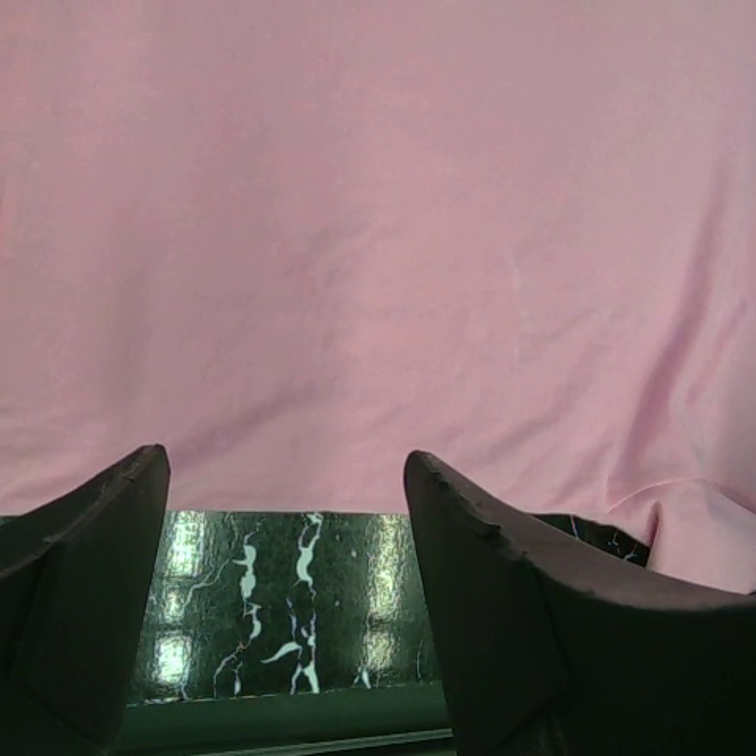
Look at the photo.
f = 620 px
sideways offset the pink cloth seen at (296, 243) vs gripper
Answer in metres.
right 0.002 metres
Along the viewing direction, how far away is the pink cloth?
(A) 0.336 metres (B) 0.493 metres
A
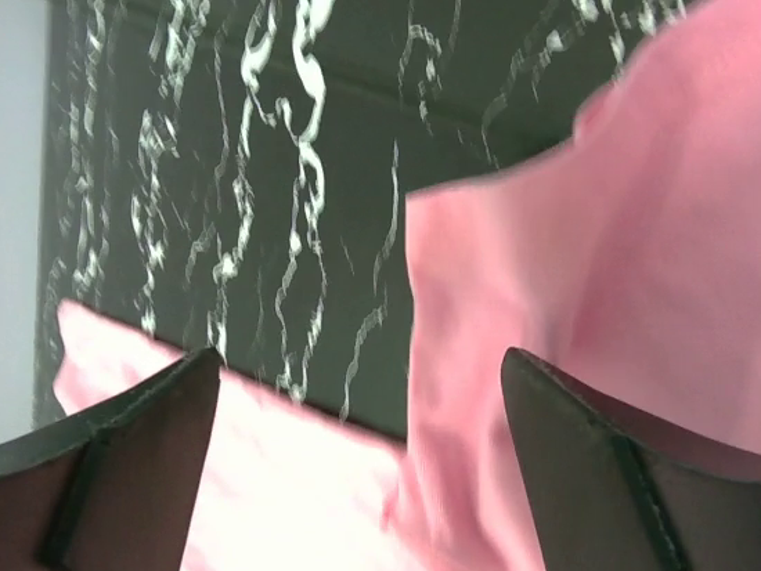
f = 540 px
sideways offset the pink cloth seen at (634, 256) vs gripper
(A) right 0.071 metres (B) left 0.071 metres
A
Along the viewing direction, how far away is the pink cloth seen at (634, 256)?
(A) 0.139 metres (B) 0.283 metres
A
